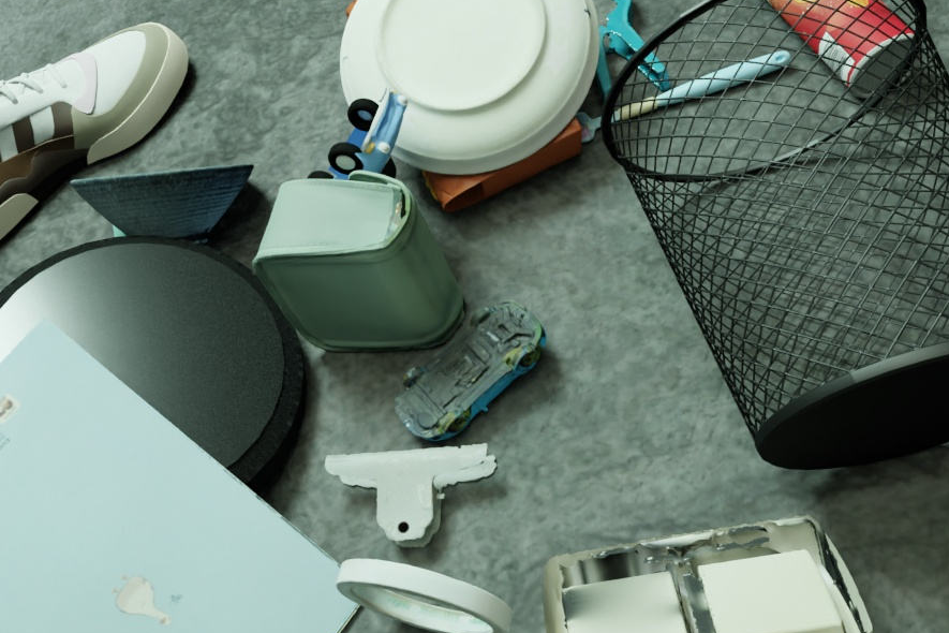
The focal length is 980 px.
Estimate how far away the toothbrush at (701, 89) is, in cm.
69.5
